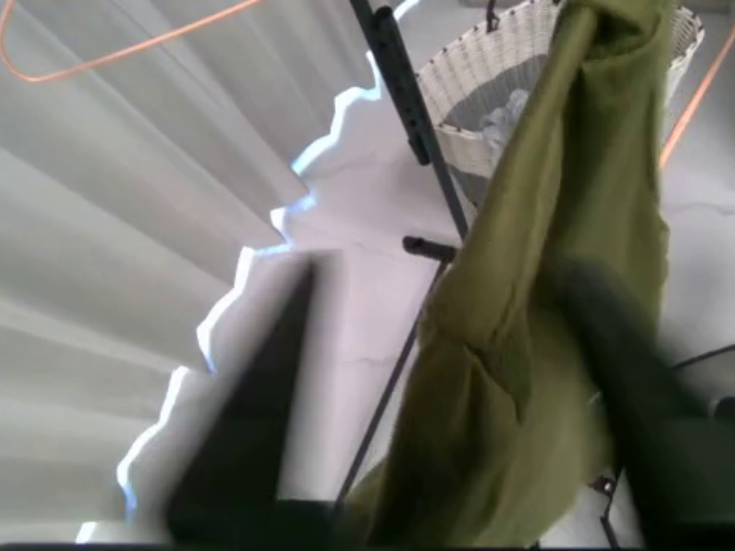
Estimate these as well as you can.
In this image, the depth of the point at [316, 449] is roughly 1.18 m.
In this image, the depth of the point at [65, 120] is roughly 0.95 m.
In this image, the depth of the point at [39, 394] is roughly 1.08 m.
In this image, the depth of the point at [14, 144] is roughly 0.89 m.
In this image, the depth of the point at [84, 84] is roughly 0.93 m.
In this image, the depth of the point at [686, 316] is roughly 1.02 m.
